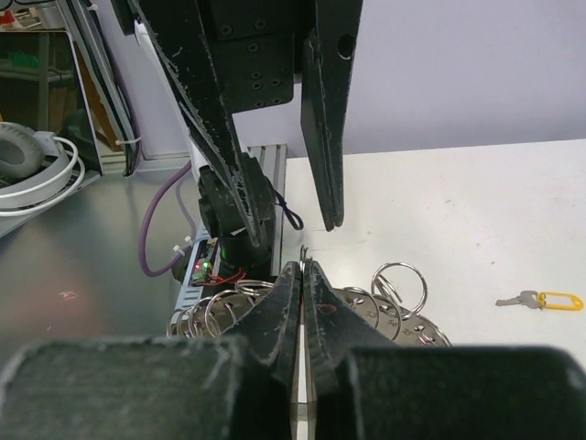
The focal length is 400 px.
Question: How much do the fingers need to go left or right to get in line with the yellow key at (576,304), in mm? Digits only. Use signs: + is right.
Answer: 305

Question: How far does the camera sit from the yellow key at (576,304), in mm? Digits only.
Answer: 441

